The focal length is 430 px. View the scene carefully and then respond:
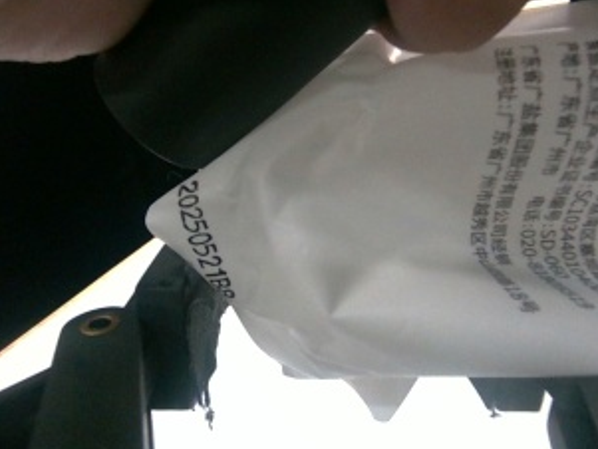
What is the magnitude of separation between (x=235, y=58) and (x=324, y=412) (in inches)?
8.49

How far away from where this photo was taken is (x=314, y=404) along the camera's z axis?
0.24 meters

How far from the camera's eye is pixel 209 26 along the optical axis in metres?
0.07

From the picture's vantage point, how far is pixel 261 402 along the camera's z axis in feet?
0.82

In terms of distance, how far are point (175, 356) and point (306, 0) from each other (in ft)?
0.20

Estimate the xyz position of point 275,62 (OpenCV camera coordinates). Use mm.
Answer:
(-4, -25, 67)

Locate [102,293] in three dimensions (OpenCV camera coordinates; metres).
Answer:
(-0.177, 0.062, 0.386)

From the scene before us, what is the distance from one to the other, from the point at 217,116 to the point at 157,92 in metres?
0.01

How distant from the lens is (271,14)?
2.49 inches

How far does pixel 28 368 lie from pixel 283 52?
340 millimetres

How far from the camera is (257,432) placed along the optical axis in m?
0.23

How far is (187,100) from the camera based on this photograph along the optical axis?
0.07 m

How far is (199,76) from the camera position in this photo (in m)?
0.07

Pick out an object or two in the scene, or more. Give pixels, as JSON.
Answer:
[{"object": "white printed bag", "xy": [467, 197]}]

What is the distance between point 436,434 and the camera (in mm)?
217
